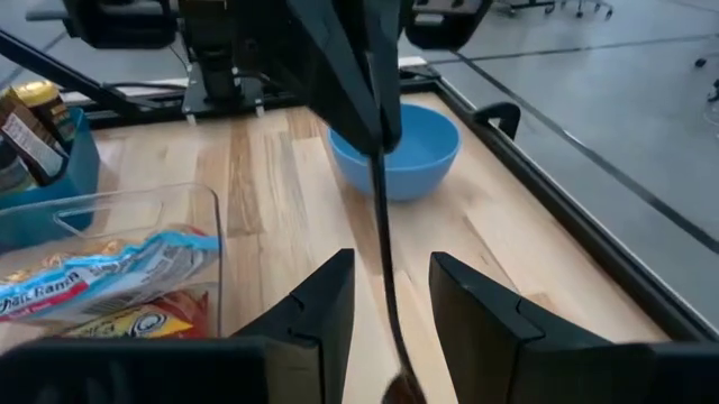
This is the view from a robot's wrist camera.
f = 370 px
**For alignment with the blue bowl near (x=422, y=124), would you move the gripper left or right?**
right

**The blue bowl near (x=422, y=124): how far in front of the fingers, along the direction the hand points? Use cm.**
37.2 cm

